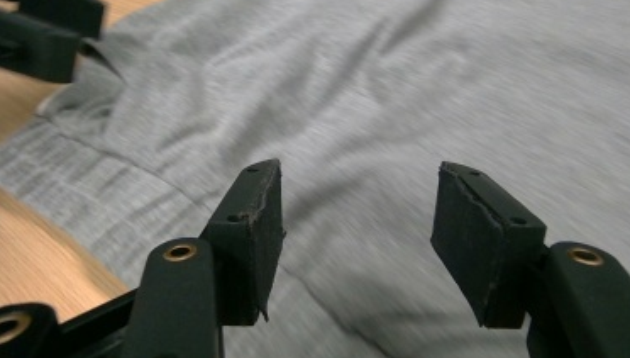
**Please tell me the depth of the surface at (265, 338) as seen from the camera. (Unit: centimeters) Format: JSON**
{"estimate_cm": 14.0}

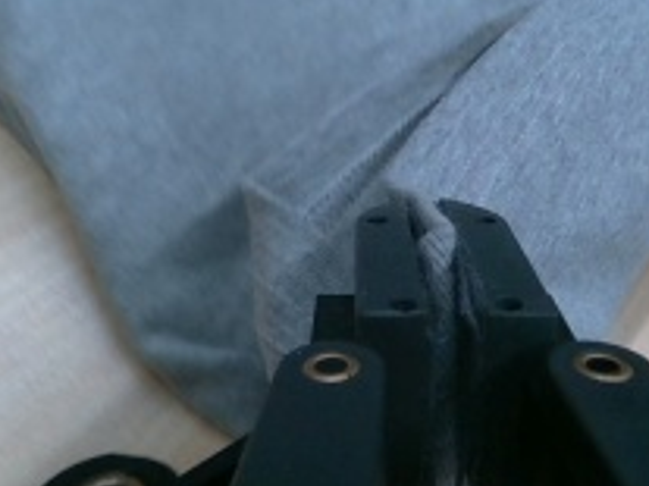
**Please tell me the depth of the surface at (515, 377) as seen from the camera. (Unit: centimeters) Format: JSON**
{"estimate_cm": 7.9}

